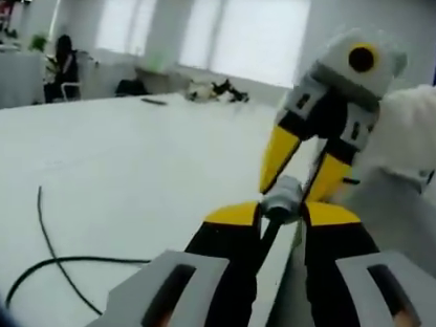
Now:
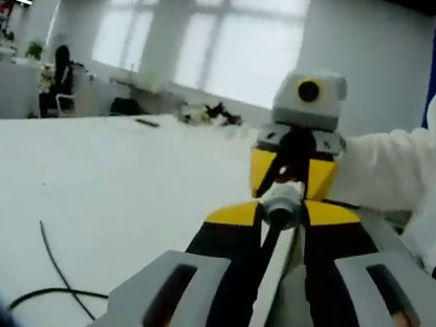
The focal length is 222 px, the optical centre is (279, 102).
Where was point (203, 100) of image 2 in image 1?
[210, 77]
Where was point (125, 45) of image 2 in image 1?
[129, 30]
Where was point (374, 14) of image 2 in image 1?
out of view
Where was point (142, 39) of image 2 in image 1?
[146, 22]
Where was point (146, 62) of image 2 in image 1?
[151, 45]
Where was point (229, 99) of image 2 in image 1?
[235, 76]
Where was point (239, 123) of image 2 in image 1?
[246, 99]
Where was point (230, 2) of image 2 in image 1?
out of view
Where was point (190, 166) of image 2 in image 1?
[197, 139]
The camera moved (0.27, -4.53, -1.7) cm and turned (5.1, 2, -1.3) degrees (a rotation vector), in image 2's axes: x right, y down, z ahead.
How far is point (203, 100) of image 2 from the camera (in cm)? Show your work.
Same point in image 1: (210, 77)
Lens distortion: small
Without the rotation = (210, 77) rotated by (-5.1, -2, 1.3) degrees = (202, 95)
Shift in y = 95 - 100 = -5 px, too small to triangulate
Depth by eye ≈ 260.9 cm
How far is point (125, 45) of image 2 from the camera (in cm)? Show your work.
Same point in image 1: (129, 30)
Lens distortion: too large to triangulate
Depth by eye ≈ 281.7 cm
